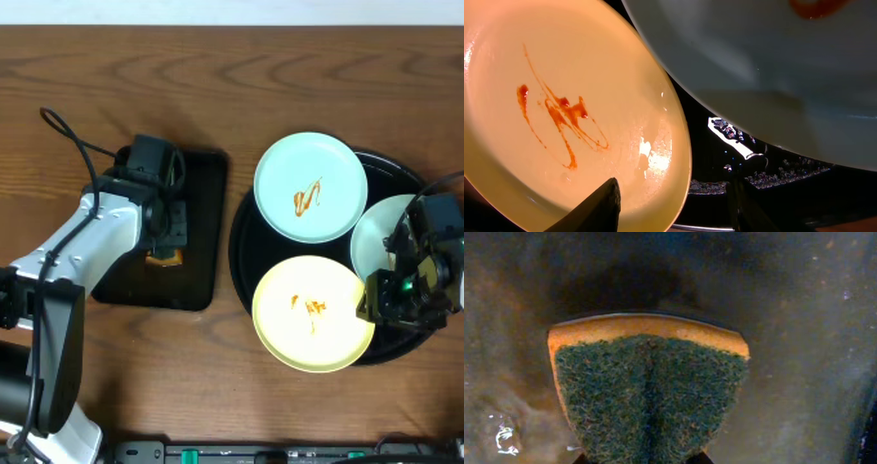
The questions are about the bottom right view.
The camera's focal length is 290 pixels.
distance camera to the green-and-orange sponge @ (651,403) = 7.9 centimeters
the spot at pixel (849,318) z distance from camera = 11.0 centimeters
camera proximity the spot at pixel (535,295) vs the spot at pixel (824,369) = The spot at pixel (535,295)
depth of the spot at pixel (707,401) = 7.9 centimeters
